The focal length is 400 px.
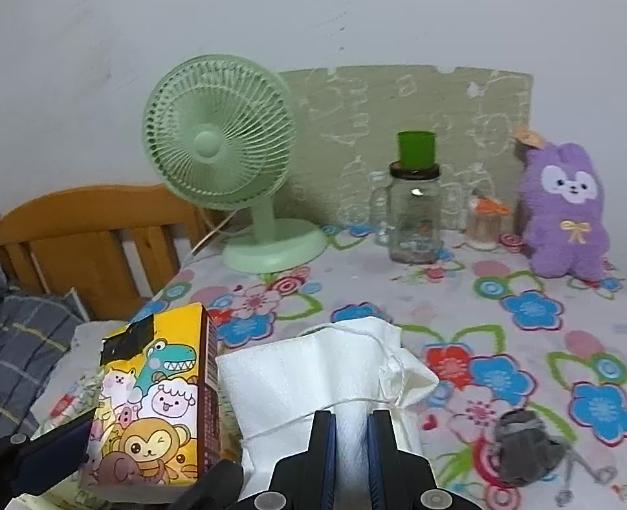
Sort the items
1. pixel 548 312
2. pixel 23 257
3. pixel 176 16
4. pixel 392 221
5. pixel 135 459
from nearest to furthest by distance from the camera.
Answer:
pixel 135 459, pixel 548 312, pixel 392 221, pixel 176 16, pixel 23 257

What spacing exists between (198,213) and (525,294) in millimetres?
598

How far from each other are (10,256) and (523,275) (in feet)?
4.612

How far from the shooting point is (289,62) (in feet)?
2.066

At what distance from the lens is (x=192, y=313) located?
0.506ft

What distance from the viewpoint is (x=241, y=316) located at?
50.5 centimetres

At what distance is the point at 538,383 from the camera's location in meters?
0.334

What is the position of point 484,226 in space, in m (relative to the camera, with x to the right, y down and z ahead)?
(0.263, -0.050, 0.578)

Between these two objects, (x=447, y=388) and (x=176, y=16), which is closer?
(x=447, y=388)

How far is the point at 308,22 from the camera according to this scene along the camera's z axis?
23.22 inches

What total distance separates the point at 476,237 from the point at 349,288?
23.3 cm

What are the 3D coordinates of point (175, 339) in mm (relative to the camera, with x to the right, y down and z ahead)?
(-54, 31, 145)

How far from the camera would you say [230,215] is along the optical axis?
800 millimetres

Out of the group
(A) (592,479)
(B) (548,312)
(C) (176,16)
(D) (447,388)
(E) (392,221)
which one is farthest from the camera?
(C) (176,16)

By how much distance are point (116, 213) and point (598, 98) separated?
972mm

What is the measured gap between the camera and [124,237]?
885 mm

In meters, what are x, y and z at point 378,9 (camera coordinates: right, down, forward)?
(0.093, -0.402, 0.551)

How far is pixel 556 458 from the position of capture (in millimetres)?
230

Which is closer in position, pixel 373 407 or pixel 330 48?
pixel 373 407

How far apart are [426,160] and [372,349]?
0.443m

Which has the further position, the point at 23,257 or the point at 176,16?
the point at 23,257

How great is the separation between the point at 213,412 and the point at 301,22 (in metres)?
0.643

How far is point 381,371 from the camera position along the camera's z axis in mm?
124
